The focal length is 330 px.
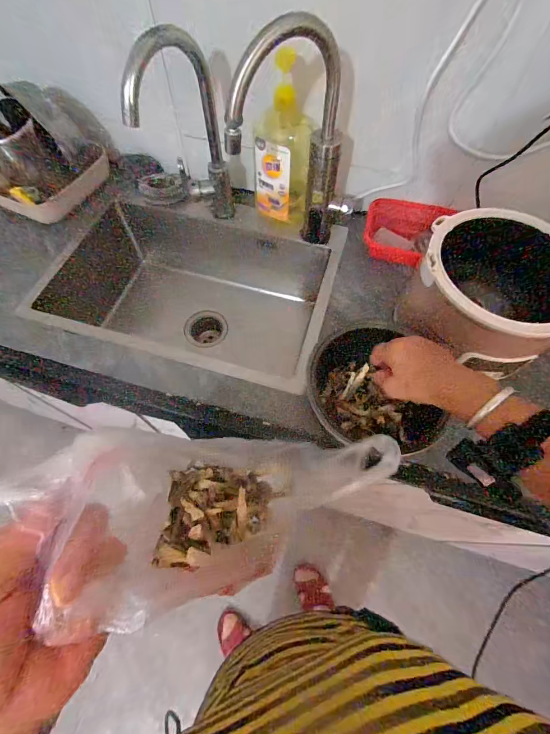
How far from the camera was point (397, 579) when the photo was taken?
1.12m

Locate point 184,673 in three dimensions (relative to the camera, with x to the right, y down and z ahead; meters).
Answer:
(-0.275, 0.934, 1.014)

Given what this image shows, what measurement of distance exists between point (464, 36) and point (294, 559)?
1.42m

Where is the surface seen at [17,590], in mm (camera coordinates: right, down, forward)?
(-124, 108, 161)

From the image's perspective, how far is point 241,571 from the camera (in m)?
0.41

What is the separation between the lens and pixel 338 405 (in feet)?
1.76

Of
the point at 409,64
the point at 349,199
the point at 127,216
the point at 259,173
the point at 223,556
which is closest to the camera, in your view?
the point at 223,556

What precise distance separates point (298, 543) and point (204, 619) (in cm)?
39.3

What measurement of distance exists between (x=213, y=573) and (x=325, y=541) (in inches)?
38.27

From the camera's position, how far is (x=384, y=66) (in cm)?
55.2

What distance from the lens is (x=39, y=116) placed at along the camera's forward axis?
64.7 cm

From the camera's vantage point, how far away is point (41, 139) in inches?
25.93

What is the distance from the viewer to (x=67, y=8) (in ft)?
2.86

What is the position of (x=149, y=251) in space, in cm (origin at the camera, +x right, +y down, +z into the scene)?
(-34.0, -31.1, 89.8)

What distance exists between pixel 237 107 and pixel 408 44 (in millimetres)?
323

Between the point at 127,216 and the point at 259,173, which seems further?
the point at 127,216

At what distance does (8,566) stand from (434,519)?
47.40 inches

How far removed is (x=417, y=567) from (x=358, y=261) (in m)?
1.01

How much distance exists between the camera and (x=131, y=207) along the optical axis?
2.718 ft

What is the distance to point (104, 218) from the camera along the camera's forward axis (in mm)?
795

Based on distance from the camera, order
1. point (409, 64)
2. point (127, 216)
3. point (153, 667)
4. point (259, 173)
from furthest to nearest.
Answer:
point (153, 667)
point (127, 216)
point (259, 173)
point (409, 64)

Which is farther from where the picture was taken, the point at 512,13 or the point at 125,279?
the point at 125,279

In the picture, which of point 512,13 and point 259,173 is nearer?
point 512,13
